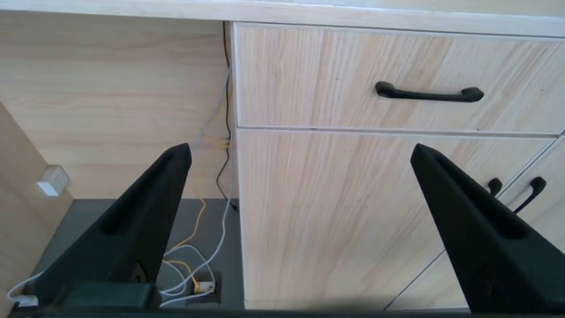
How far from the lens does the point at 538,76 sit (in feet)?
1.111

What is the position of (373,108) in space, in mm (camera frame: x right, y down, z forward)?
(114, -71, 357)

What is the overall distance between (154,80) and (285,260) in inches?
23.88

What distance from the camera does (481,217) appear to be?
0.087 metres

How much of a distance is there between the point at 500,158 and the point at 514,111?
0.345ft

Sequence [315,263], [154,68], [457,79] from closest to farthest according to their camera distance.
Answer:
[457,79], [315,263], [154,68]

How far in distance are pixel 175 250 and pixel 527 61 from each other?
108.4cm

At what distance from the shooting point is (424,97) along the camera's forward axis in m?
0.330

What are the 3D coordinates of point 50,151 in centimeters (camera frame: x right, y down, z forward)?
(-81.0, -5.1, 101.9)

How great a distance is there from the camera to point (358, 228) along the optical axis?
60.2cm

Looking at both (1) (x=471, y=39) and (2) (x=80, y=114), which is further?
(2) (x=80, y=114)

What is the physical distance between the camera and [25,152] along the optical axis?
3.075 feet

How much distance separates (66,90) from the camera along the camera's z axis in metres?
0.842

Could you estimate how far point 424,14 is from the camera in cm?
27.2

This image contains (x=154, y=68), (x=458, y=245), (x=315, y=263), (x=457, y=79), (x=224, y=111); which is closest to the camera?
(x=458, y=245)

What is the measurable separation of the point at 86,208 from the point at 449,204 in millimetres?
1328

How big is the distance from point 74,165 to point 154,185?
1194 millimetres

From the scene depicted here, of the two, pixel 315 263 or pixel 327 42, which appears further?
pixel 315 263

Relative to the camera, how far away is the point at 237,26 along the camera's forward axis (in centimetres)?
27.0

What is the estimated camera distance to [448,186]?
4.04 inches

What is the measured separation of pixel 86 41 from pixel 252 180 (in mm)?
637

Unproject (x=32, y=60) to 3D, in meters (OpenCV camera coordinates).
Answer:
(-0.665, -0.282, 0.775)

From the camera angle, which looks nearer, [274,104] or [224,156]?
[274,104]
